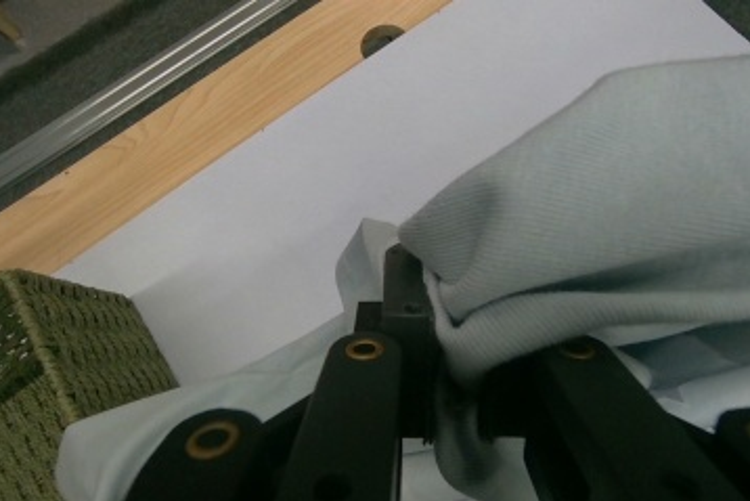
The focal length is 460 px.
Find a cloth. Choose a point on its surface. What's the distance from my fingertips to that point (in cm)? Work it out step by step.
Where the fingertips would meet: at (432, 282), depth ≈ 11.4 cm
Cloth: at (640, 229), depth ≈ 7.4 cm
Forward = object depth - fingertip depth = 7.4 - 11.4 = -4.0 cm
Right of the fingertips ≈ 3.1 cm
Down from the fingertips ≈ -1.1 cm
Distance = sqrt(forward^2 + right^2 + down^2) = sqrt((-4.0)^2 + 3.1^2 + (-1.1)^2) = 5.2 cm
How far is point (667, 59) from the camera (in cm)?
41.4
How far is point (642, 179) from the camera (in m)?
0.074
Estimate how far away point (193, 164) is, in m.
0.428
